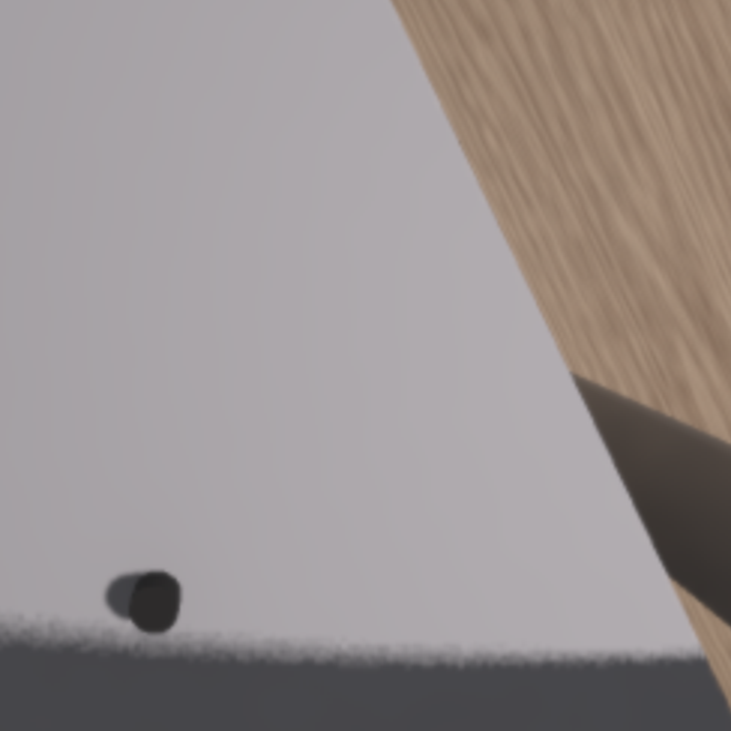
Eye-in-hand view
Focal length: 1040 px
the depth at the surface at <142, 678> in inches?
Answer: 15.4
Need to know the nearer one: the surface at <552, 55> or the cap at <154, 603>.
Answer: cap at <154, 603>
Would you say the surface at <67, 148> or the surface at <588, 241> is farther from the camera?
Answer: surface at <588, 241>
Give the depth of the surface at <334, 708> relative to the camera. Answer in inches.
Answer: 15.8
